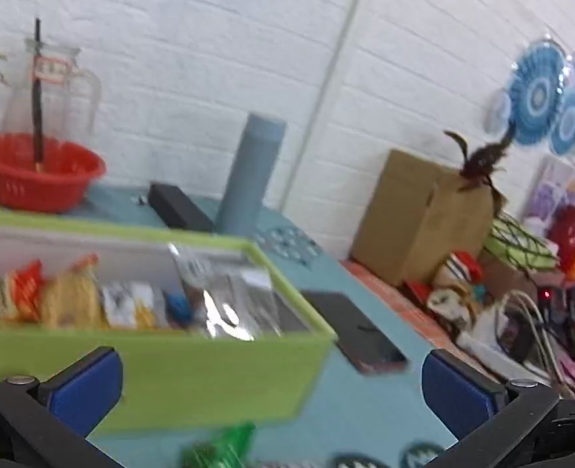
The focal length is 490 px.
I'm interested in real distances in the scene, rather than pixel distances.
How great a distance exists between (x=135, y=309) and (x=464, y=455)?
12.95 inches

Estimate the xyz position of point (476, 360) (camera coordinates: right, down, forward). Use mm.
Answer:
(329, 219, 789)

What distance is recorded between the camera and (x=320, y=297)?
62.1 centimetres

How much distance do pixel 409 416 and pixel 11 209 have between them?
0.523m

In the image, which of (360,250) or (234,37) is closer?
(234,37)

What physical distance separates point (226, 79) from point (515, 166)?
2.959 feet

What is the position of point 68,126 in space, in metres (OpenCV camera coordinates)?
(-0.295, -0.145, 0.606)

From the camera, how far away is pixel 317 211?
1.001 metres

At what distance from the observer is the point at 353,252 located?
42.64 inches

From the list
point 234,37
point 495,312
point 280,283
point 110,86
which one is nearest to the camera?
point 280,283

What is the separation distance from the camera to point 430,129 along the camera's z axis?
41.37 inches

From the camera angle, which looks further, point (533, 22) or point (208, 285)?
point (533, 22)

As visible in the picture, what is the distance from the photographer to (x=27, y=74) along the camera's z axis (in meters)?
0.546

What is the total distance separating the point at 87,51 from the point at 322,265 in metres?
0.482

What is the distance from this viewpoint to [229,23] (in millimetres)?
735

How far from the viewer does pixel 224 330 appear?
0.348 meters

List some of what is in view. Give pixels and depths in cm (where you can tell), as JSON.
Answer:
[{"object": "green packet", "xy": [224, 457], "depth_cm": 28.5}, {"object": "grey bottle", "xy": [249, 176], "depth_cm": 69.7}, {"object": "red bowl", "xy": [39, 170]}, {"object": "lime-green box", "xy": [135, 364], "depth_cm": 29.0}, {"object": "black case", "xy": [178, 205], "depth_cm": 69.6}, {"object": "phone", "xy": [358, 331], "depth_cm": 57.1}]

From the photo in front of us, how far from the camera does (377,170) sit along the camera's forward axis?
1.029 metres
